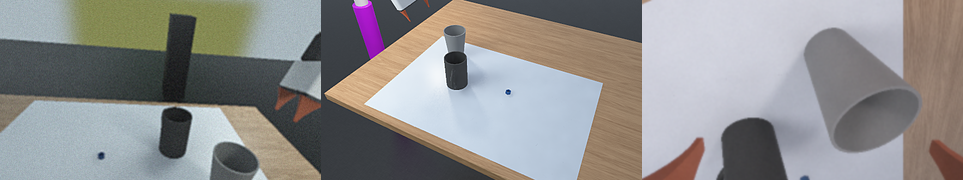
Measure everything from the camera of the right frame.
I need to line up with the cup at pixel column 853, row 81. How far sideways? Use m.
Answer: 0.039 m to the right
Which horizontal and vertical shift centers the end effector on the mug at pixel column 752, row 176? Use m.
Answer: 0.048 m to the left, 0.138 m down
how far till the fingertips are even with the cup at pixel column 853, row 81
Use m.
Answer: around 0.102 m
